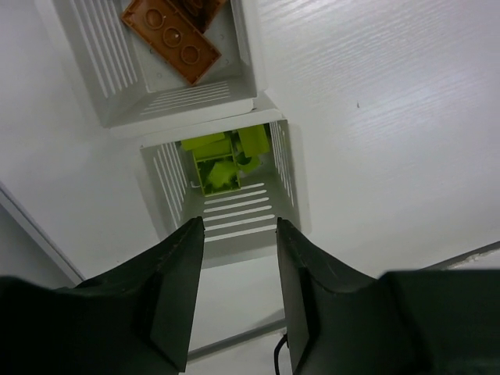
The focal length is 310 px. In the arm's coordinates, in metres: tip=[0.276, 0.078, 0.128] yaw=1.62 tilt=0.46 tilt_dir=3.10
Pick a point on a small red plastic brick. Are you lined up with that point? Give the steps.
Small red plastic brick: pixel (158, 23)
Going straight down, the gripper lands at: (238, 159)
Offset right in the image ≈ -0.051 m
Offset up in the image ≈ 0.098 m
Image right, in the arm's axes = (cos(yaw), sin(yaw)) = (cos(1.62), sin(1.62)) = (-0.049, 0.999)
Image up, in the arm's axes = (-sin(yaw), cos(yaw)) = (-0.999, -0.049)
Move = offset right × image right + offset up × image up = -0.051 × (-0.049, 0.999) + 0.098 × (-0.999, -0.049) = (-0.095, -0.056) m
Target = tip + move = (0.276, 0.078) + (-0.095, -0.056) = (0.181, 0.022) m
Distance to move = √((-0.095)² + (-0.056)²) = 0.110 m
Lined up (within 0.02 m)? 0.110 ≥ 0.02, so no
